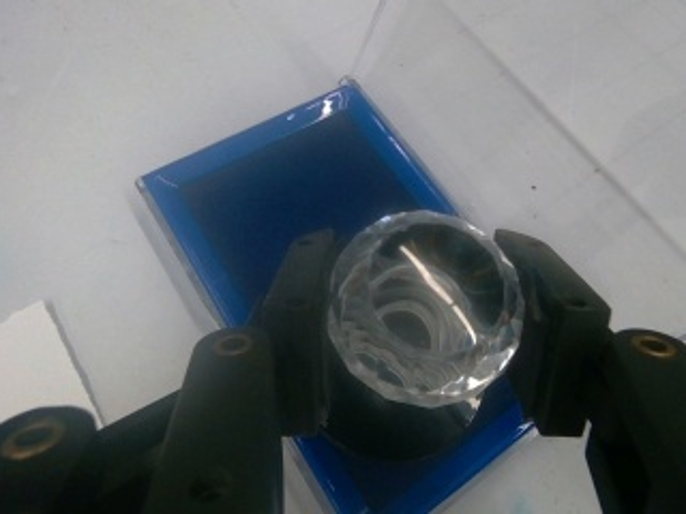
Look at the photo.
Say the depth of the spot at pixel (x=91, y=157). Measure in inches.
around 7.0 inches

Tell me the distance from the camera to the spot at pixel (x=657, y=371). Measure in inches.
around 2.5 inches

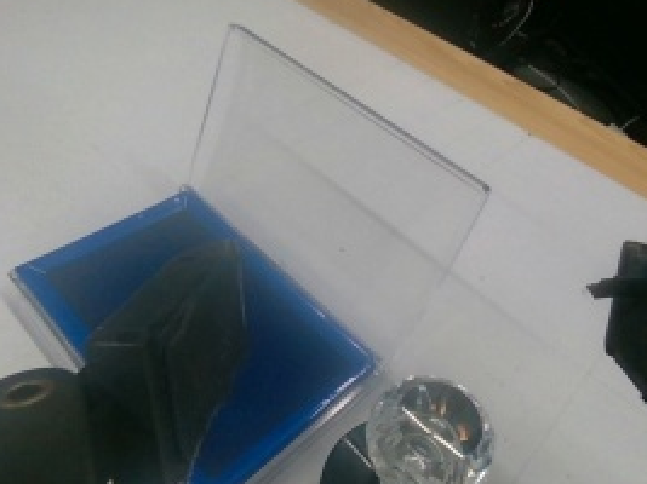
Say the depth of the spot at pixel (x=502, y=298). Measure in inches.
around 10.1 inches

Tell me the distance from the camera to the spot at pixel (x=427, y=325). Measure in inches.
around 9.6 inches

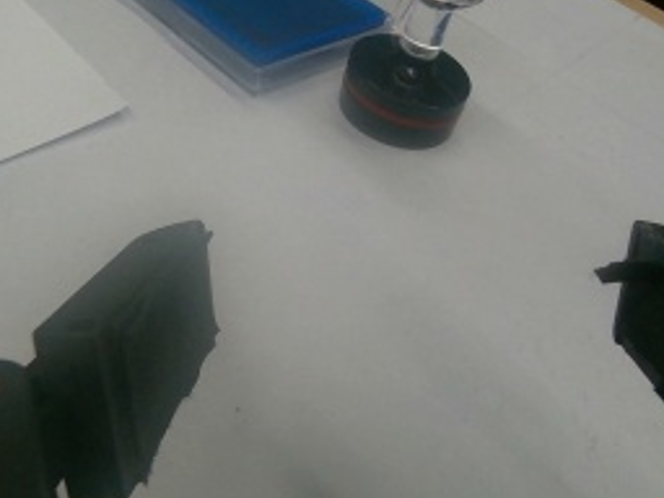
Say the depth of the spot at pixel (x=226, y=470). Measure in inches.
around 5.5 inches

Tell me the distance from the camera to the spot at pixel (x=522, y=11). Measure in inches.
around 13.7 inches

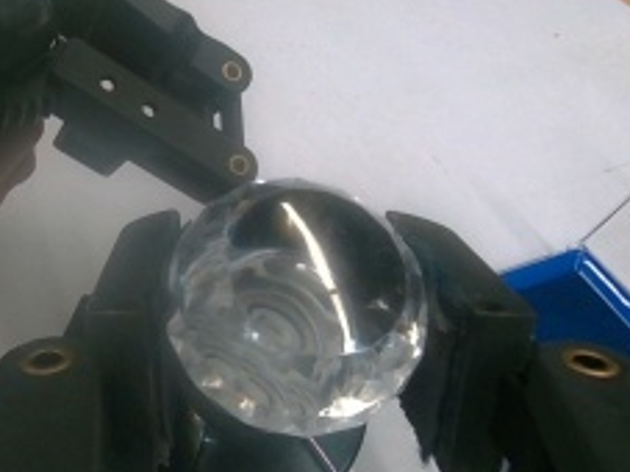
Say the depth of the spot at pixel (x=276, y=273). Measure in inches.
around 3.0 inches

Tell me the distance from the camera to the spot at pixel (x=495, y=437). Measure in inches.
around 3.2 inches

